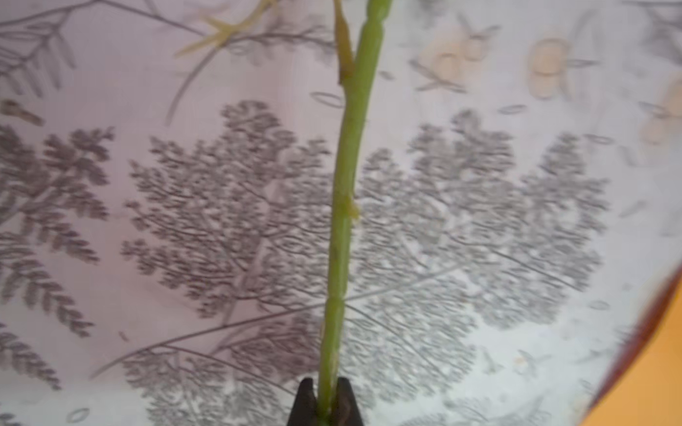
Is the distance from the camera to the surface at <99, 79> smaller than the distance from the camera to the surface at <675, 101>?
yes
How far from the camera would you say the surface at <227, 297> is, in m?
0.093
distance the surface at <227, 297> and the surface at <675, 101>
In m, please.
0.143
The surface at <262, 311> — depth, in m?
0.095
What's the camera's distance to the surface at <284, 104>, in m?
0.083
